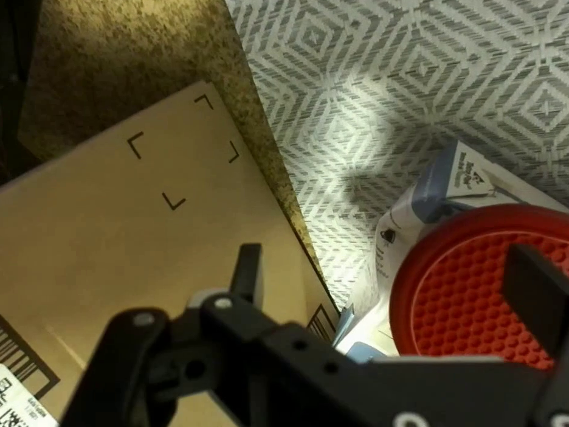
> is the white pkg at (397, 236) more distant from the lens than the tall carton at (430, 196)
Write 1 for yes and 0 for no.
1
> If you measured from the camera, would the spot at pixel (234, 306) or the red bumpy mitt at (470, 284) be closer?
the spot at pixel (234, 306)
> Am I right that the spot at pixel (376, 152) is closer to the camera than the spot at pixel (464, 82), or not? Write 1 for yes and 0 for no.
0
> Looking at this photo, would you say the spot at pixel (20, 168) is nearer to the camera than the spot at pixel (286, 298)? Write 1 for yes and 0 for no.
0
